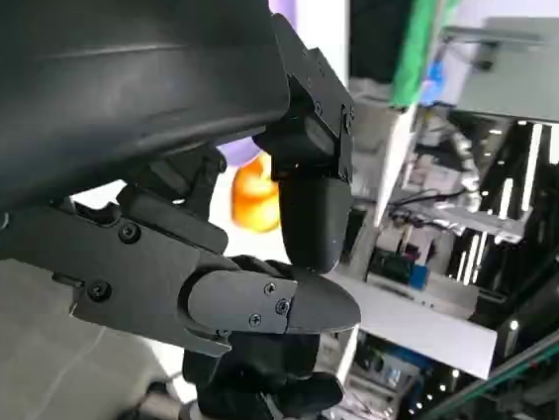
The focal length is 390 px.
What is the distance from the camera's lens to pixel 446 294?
4.736 m

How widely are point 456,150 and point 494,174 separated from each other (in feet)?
8.110

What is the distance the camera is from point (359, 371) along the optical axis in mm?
4883

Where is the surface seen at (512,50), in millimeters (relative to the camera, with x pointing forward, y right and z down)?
(1558, 952, -658)

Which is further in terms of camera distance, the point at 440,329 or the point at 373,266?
the point at 373,266

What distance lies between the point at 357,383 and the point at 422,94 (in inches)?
174.05

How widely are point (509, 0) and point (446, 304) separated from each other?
3758 mm

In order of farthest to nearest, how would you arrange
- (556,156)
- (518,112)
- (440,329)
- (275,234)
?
(556,156)
(440,329)
(518,112)
(275,234)

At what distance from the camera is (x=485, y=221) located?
2570mm

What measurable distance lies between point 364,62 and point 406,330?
2849mm

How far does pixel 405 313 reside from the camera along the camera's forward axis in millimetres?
3401

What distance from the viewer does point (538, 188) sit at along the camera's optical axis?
4195mm

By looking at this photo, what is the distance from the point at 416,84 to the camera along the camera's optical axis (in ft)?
3.560

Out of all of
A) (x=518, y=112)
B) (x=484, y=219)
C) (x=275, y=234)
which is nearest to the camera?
(x=275, y=234)

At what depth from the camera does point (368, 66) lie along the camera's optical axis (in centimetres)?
108.5

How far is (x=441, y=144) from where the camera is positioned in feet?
8.997

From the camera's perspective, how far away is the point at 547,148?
417.0cm

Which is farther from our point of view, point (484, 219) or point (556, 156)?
point (556, 156)

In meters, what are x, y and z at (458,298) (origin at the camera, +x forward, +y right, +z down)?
(4.686, 2.213, 1.099)

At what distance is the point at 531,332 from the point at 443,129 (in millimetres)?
2646

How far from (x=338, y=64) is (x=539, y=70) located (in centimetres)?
122.6

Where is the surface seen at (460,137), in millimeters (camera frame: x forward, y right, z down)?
(2544, 1202, -485)

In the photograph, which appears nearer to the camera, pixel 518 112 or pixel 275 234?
pixel 275 234
